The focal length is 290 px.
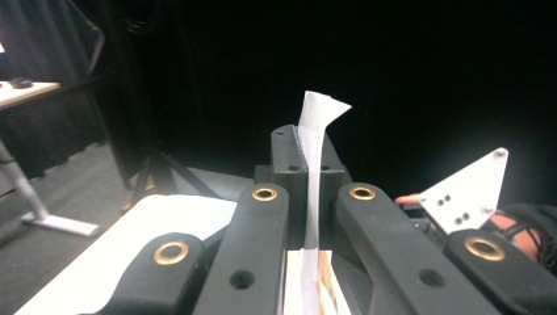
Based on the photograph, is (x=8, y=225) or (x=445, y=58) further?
(x=8, y=225)

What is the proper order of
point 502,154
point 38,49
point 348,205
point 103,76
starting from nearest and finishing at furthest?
point 348,205
point 502,154
point 103,76
point 38,49

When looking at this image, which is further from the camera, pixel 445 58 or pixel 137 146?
pixel 137 146

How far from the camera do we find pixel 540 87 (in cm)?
83.0

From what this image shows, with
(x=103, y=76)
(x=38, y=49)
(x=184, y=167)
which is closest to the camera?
(x=103, y=76)

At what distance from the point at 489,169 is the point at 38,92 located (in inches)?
50.59

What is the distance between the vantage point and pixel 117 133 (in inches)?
51.73

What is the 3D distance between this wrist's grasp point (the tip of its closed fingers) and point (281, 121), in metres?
1.137

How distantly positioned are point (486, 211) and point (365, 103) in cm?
86.5

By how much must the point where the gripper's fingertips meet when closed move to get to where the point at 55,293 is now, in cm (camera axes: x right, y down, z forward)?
(-30.3, 18.6, 27.1)

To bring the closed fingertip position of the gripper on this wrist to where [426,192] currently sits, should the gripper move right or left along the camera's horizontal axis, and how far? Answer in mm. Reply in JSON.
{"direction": "right", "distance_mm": 130}

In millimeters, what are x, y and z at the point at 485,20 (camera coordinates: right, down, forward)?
(593, -395, 811)

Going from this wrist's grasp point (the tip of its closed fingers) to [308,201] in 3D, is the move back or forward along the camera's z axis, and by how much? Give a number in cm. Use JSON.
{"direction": "back", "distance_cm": 2.1}

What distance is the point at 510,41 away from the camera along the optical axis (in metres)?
0.811

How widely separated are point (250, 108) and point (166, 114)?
1.570 feet

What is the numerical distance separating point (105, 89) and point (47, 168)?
1243 mm

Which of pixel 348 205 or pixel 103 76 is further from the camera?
pixel 103 76

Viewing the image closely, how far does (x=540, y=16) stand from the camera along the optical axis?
767 millimetres

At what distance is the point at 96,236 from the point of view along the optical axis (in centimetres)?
140.3

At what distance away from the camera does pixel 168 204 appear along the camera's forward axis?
1.765ft

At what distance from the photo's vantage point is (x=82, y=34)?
2.231 metres

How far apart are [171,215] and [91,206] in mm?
1442

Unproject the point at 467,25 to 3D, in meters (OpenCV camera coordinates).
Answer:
(0.554, -0.389, 0.832)

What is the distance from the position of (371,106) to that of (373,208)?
1.042 meters

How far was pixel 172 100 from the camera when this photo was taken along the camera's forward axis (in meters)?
1.397

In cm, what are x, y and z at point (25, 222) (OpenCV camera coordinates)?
(-137.4, 35.2, 153.6)

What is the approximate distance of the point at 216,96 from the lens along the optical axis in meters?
1.304
